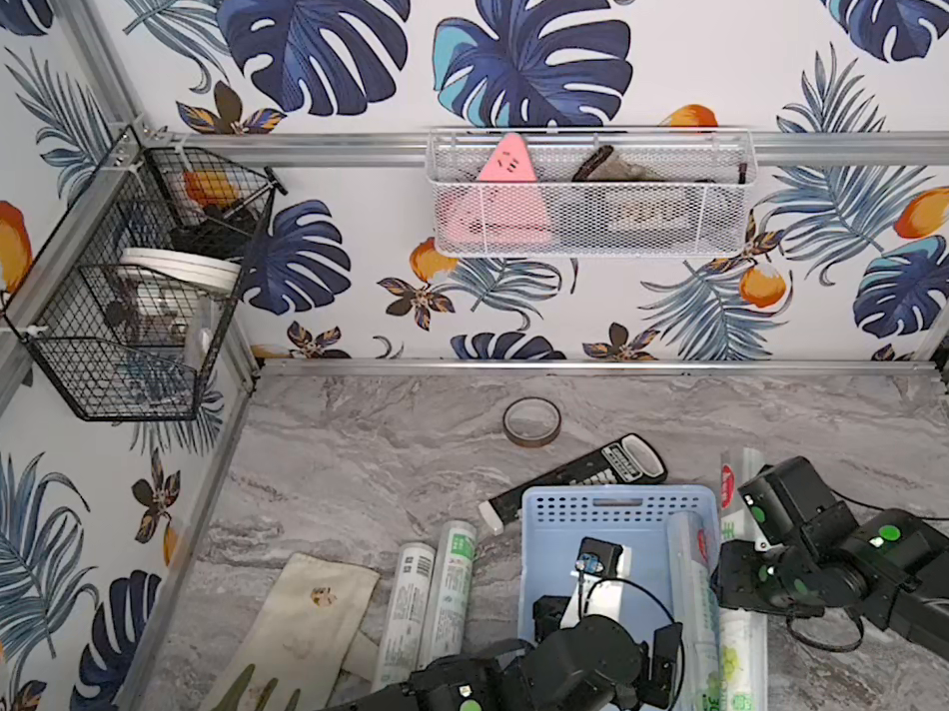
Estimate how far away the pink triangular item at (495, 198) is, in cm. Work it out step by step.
Endpoints: (495, 146), (495, 250)
Real size ≈ 12.2 cm
Apparent size = 250 - 146 = 104 px
Focal length ≈ 750 px
Depth = focal length · real size / apparent size = 750 · 12.2 / 104 = 88.0 cm
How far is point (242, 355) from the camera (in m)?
1.219
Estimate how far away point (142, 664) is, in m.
0.964
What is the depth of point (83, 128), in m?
0.864
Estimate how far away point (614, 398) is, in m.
1.201
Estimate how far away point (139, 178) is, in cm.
90.5
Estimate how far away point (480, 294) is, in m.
1.183
